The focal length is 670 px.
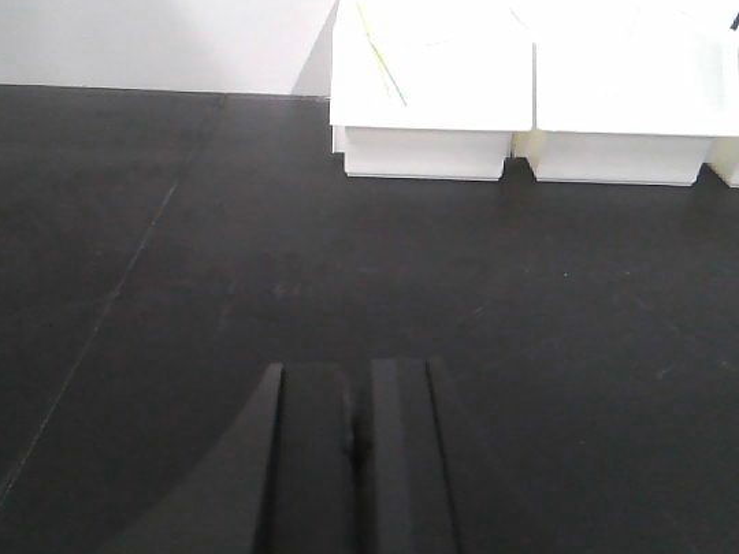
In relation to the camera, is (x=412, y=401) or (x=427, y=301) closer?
(x=412, y=401)

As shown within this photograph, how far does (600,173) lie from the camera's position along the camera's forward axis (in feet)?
1.817

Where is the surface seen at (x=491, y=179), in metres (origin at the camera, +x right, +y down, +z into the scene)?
(0.101, -0.080, 0.559)

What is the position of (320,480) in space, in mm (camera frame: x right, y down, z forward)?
(-6, 26, 86)

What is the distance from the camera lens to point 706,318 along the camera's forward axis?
16.36 inches

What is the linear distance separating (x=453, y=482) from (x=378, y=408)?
0.018m

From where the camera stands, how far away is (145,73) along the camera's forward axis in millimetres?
726

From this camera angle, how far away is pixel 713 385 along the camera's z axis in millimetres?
366

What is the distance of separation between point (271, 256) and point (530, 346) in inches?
6.91

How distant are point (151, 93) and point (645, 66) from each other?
1.602ft

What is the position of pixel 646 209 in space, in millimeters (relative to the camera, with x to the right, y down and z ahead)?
(214, -52, 528)

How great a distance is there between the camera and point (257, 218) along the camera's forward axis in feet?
1.611

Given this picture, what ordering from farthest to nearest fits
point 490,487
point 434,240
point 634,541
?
point 434,240, point 634,541, point 490,487

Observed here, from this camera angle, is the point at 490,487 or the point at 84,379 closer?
the point at 490,487

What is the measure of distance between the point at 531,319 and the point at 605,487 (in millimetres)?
119

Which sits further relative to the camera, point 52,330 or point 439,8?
point 439,8

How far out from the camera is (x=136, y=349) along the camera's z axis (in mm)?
366

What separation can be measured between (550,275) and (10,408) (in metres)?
0.319

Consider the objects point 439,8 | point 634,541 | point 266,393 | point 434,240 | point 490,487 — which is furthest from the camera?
point 439,8

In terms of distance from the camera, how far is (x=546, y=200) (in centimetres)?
53.3

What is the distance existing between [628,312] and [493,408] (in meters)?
0.128

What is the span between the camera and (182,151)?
0.590 meters

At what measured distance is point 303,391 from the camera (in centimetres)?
10.4
